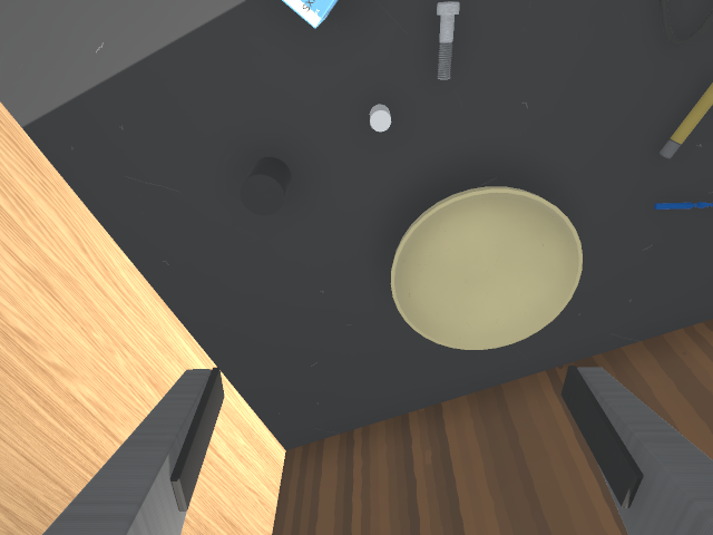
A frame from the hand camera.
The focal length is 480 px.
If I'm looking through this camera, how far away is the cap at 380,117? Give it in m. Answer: 0.360 meters, roughly.
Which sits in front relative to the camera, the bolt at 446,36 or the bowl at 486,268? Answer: Should be the bolt.
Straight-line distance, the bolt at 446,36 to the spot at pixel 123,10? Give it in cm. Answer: Best guess: 23.3 centimeters.
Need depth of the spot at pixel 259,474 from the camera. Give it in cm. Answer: Roughly 198.3 centimeters.
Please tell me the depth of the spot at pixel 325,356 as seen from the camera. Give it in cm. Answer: Approximately 51.0 centimeters.
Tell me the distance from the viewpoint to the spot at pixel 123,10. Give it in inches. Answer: It's 13.5 inches away.
